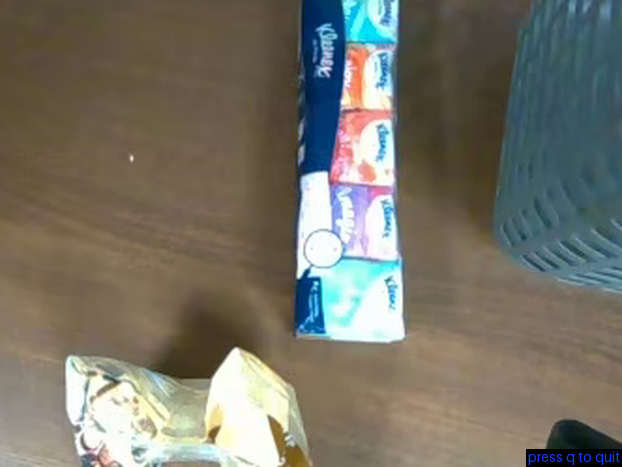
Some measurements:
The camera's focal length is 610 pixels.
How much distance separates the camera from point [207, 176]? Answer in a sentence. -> From the viewpoint of this photo, point [207, 176] is 19 in away.
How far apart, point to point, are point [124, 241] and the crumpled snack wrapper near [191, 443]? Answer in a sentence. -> The distance from point [124, 241] to the crumpled snack wrapper near [191, 443] is 7 in.
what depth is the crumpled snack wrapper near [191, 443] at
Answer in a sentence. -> The camera sees the crumpled snack wrapper near [191, 443] at a depth of 15 in.
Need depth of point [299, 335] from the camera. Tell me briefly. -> The distance between the lens and point [299, 335] is 17 in.
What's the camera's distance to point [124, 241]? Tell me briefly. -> Point [124, 241] has a depth from the camera of 19 in.
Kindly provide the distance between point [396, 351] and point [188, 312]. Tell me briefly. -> distance from point [396, 351] to point [188, 312] is roughly 6 in
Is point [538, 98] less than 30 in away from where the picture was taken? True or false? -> True.
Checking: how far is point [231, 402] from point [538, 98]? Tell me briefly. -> The distance separating point [231, 402] and point [538, 98] is roughly 11 in.
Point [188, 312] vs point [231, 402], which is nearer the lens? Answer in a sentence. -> Point [188, 312] and point [231, 402] differ in depth, and the closer of them is point [231, 402].
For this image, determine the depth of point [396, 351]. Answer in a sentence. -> The distance from the camera to point [396, 351] comes out to 18 in.
